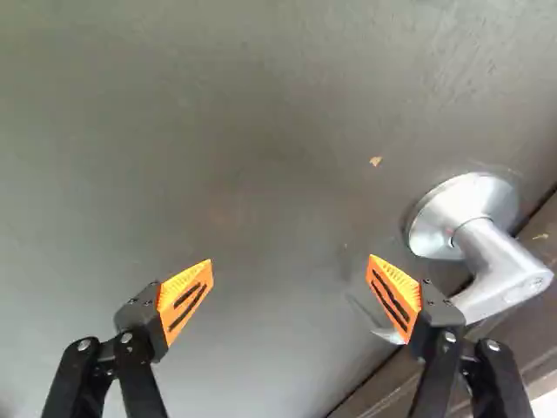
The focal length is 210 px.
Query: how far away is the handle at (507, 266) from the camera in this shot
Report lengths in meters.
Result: It's about 0.123 metres away.
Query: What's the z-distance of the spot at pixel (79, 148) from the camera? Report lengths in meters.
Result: Depth: 0.143 metres.
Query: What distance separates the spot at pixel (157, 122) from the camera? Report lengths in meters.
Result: 0.135 metres from the camera.
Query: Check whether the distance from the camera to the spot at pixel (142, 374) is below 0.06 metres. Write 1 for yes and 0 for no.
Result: 0
